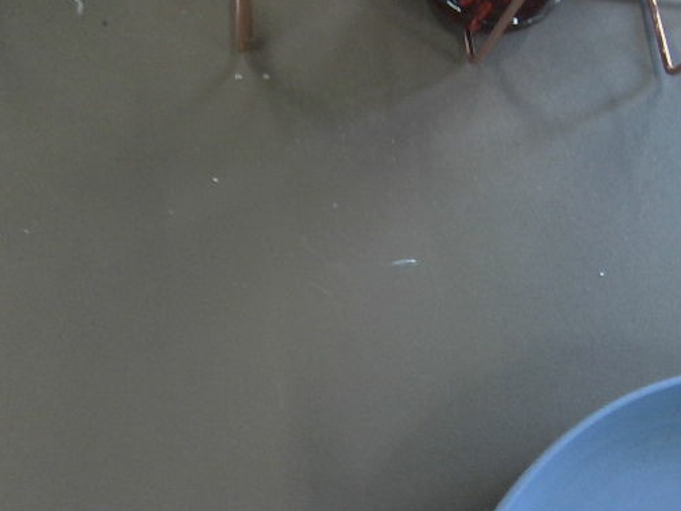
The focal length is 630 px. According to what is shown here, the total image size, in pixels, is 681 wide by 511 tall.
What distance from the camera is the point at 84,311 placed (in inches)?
7.83

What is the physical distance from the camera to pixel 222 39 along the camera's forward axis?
0.767 feet

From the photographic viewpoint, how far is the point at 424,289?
0.720 feet

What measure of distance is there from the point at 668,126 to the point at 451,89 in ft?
0.31

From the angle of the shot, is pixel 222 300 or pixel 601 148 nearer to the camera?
pixel 222 300

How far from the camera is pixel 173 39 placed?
0.756 ft

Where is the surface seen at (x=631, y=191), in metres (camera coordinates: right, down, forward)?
(0.115, -0.026, 0.245)

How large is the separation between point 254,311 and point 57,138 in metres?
0.09

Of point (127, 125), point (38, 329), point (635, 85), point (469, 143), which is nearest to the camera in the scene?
point (38, 329)

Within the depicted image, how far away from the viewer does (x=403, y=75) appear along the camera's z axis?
24.2cm

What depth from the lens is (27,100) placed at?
21.5 centimetres

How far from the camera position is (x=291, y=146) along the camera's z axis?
0.23 m

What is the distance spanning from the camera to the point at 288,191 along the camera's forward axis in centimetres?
22.1

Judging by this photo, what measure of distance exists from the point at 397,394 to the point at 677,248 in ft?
0.42

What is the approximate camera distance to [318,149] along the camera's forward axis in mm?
228

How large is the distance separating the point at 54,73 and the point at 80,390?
10.7 centimetres

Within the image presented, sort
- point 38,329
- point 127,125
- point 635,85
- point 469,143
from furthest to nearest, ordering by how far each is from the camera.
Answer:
point 635,85, point 469,143, point 127,125, point 38,329

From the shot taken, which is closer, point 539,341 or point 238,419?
point 238,419

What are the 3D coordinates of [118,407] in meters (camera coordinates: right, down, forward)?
(-0.067, 0.046, 0.192)

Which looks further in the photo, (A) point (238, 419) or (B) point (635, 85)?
(B) point (635, 85)

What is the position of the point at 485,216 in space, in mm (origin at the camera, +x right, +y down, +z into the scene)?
(54, -14, 231)

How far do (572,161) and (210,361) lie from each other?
156mm

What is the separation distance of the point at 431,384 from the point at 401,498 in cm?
3.8
